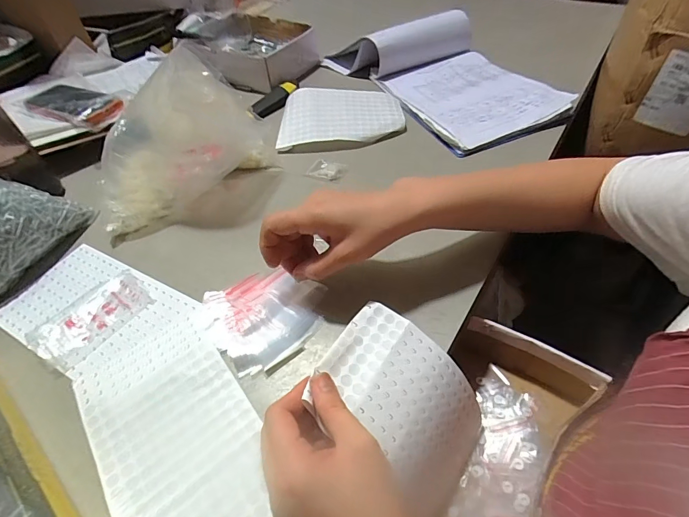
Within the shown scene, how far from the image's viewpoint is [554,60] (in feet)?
3.354

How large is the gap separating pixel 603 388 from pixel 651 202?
0.174 meters

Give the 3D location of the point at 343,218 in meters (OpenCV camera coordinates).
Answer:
(-0.001, -0.035, 0.329)

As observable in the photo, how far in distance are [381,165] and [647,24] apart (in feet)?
1.401

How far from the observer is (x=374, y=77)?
70.4 cm

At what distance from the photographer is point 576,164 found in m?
0.385

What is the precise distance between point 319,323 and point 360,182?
23.9 cm

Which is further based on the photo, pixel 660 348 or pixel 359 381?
pixel 359 381

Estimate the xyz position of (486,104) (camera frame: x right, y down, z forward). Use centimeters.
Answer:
(22.9, -24.7, 60.2)

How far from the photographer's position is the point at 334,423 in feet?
0.857

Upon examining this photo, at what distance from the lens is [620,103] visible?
59.8 cm

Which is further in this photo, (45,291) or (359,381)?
(45,291)

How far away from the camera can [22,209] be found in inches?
17.01

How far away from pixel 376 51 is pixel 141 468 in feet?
2.261

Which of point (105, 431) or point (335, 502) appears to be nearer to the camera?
point (335, 502)

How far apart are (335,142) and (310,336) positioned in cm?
31.9

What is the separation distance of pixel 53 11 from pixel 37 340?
600 mm

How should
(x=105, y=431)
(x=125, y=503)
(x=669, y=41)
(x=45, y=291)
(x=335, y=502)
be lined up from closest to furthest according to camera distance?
(x=335, y=502)
(x=125, y=503)
(x=105, y=431)
(x=45, y=291)
(x=669, y=41)

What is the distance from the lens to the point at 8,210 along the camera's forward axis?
0.420 meters

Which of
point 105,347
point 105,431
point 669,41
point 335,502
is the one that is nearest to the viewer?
point 335,502

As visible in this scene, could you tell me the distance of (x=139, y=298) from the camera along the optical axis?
417 millimetres

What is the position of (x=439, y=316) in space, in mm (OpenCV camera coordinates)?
(96, 59, 375)

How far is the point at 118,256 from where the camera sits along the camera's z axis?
1.530 ft
